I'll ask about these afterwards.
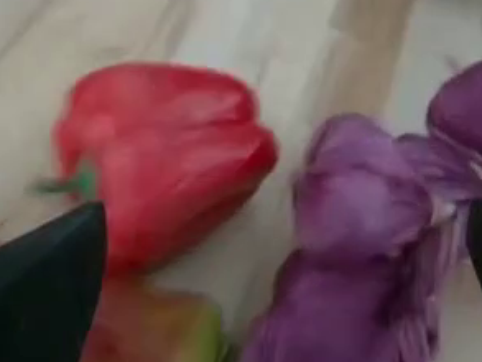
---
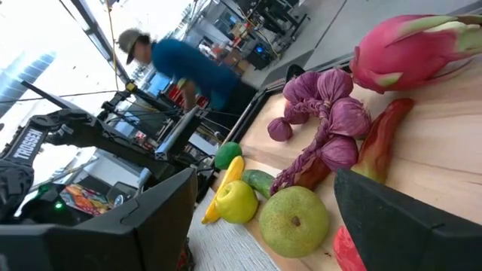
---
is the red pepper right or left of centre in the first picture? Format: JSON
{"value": "left"}
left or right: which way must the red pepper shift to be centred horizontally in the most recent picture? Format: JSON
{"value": "left"}
